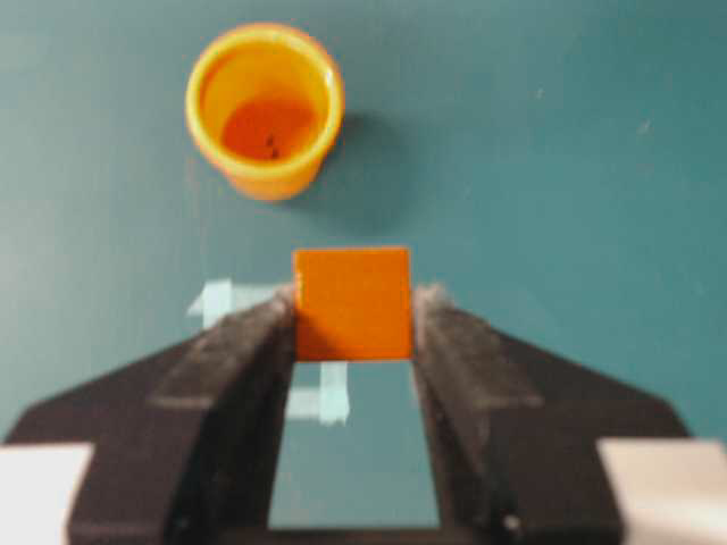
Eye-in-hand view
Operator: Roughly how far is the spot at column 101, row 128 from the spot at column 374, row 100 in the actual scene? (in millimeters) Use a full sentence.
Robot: The distance from the spot at column 101, row 128 to the spot at column 374, row 100 is 128 mm.
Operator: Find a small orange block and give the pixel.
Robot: column 353, row 302
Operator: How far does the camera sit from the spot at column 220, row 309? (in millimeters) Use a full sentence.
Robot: The spot at column 220, row 309 is at a depth of 334 mm.
